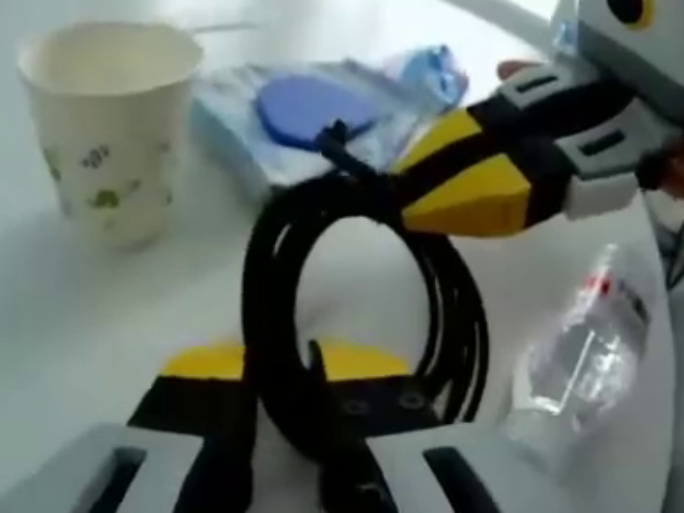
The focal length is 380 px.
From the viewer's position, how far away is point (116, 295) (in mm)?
128

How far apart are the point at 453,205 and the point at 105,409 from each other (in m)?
0.14

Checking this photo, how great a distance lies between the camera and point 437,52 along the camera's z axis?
391mm

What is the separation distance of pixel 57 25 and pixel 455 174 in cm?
40.8

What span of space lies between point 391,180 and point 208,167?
0.350ft

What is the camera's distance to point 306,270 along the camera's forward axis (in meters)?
0.17

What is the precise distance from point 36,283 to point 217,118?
0.407 ft

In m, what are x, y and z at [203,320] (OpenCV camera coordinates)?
(-0.052, 0.026, 0.137)

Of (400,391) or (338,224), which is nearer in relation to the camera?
(400,391)

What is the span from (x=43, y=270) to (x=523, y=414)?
0.719 ft

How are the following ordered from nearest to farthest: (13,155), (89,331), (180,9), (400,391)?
(400,391)
(89,331)
(13,155)
(180,9)

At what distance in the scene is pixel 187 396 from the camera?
0.08m

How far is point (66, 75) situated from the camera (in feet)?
0.33

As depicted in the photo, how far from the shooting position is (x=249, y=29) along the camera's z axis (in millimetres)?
368

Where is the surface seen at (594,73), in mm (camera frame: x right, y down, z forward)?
(129, -78, 139)

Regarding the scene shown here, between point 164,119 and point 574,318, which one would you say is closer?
point 164,119

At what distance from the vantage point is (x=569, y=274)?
24.2 cm

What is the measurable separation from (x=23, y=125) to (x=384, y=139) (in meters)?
0.25

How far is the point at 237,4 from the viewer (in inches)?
17.30

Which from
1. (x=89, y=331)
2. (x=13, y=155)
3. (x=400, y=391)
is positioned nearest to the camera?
(x=400, y=391)

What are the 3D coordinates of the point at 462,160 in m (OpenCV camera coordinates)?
(0.049, -0.036, 0.143)

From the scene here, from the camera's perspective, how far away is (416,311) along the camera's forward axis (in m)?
0.18
